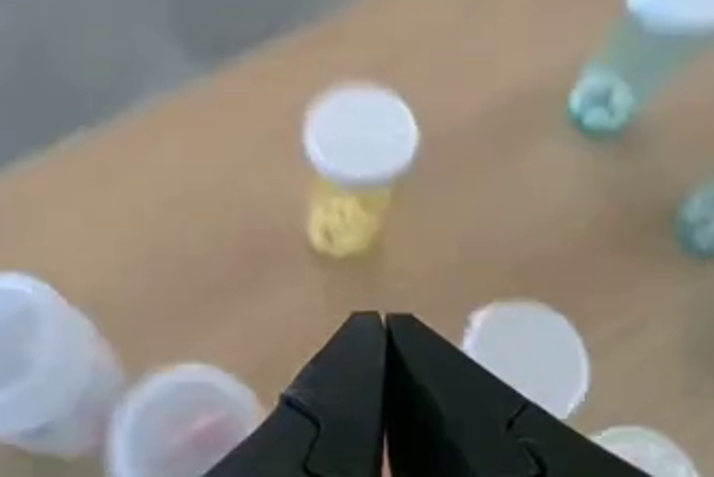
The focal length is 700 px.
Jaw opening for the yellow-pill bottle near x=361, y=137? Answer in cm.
2.2 cm

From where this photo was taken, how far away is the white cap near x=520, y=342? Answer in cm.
14.7 cm

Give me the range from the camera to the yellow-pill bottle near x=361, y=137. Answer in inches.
6.5 in

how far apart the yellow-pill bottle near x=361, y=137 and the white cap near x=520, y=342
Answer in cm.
5.9 cm

